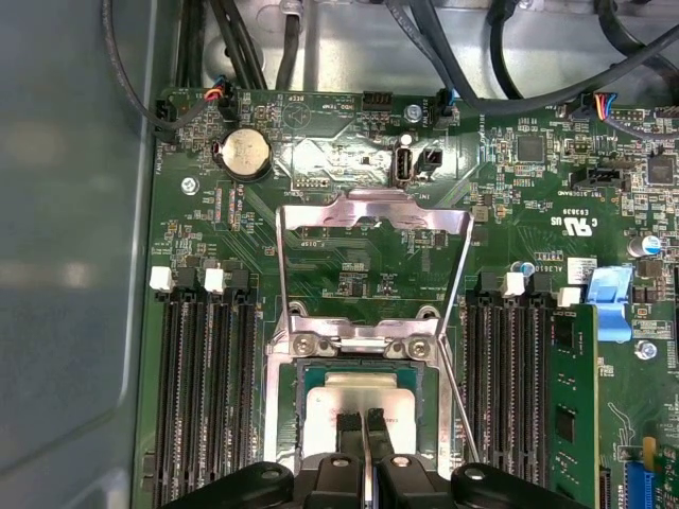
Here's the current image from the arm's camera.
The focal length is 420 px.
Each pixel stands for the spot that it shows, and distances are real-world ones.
Distance from the spot at 438,106 to the spot at 459,25?
0.060 m

Find the distance between the spot at 179,414 and the camera.
0.169 m

Along the viewing direction, how far away is the spot at 483,223?
0.179 m

How far off is the spot at 16,464 from whoever took this picture?
0.109 m

How far back from the lens is the spot at 144,19?
0.170 m

Let me know the depth of the spot at 320,63.
0.199 m

Find the distance between the spot at 438,106 and the camera.
0.173 m

